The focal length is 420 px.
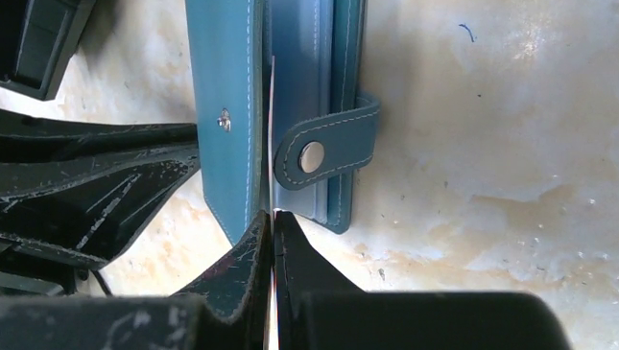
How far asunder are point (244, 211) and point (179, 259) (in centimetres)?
16.9

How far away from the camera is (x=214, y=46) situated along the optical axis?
0.146 meters

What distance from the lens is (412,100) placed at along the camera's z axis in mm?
141

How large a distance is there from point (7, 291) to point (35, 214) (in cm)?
4.5

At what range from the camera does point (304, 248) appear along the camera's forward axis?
0.106 m

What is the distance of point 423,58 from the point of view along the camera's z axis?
133 millimetres

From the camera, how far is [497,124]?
126mm

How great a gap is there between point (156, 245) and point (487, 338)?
1.025 feet

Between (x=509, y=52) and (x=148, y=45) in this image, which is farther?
(x=148, y=45)

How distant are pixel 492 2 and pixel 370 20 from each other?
0.039m

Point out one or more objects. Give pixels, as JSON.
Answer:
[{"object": "clear inner sleeves", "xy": [303, 13]}]

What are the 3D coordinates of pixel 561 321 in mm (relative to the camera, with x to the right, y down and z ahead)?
(80, 47, 136)

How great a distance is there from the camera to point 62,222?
0.194 meters

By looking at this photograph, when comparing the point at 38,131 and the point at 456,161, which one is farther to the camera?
the point at 38,131

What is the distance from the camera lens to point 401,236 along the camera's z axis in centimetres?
16.4

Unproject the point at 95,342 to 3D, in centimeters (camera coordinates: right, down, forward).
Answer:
(-1.6, 1.3, 3.1)

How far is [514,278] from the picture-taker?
141mm
